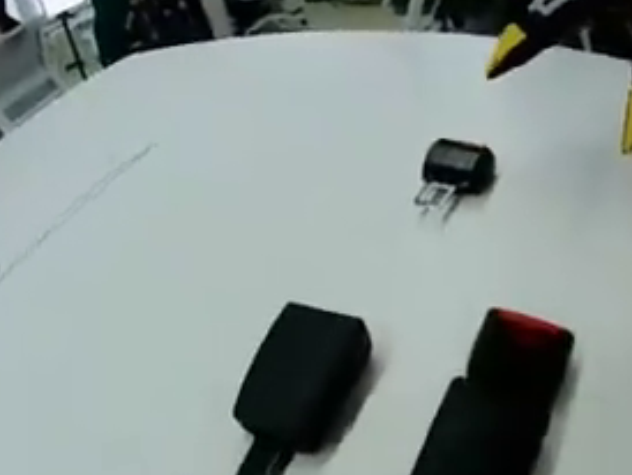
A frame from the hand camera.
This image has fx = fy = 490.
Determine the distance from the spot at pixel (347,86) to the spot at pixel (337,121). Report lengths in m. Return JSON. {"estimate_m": 0.102}
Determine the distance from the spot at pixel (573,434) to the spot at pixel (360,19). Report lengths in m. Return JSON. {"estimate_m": 3.416}
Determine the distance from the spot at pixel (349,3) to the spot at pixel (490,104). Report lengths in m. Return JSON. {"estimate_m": 3.679}
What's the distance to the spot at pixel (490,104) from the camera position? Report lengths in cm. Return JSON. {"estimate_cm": 49.4}
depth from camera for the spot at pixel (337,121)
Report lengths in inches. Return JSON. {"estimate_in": 20.3}
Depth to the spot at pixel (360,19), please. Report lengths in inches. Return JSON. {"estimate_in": 125.8}
